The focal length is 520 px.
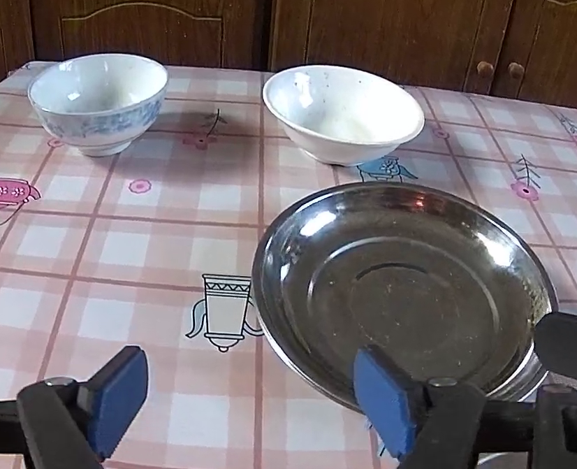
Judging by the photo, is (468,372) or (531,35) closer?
(468,372)

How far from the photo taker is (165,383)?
0.294 m

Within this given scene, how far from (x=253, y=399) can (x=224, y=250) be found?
125mm

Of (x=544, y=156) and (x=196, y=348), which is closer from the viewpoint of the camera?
(x=196, y=348)

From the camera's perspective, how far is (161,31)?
29.48 inches

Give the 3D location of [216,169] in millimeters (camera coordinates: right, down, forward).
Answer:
(-63, -57, 453)

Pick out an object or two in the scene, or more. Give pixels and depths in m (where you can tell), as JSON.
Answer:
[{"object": "white bowl", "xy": [344, 114], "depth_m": 0.524}, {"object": "blue-patterned bowl", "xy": [98, 103]}, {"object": "large steel plate", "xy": [404, 285], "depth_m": 0.367}]

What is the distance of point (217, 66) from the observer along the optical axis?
2.609 ft

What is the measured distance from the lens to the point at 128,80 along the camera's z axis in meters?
0.474

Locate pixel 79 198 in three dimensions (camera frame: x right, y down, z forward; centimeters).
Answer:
(-17.2, -3.0, 40.5)

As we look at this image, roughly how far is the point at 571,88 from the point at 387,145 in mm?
583

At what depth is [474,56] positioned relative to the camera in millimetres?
766

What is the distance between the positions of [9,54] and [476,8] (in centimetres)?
75.7

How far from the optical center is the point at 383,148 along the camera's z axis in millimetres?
432

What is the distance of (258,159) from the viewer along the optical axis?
18.59 inches

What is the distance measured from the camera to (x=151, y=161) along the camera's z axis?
17.81 inches

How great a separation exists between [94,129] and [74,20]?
45.4 cm

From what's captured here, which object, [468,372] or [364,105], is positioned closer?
[468,372]
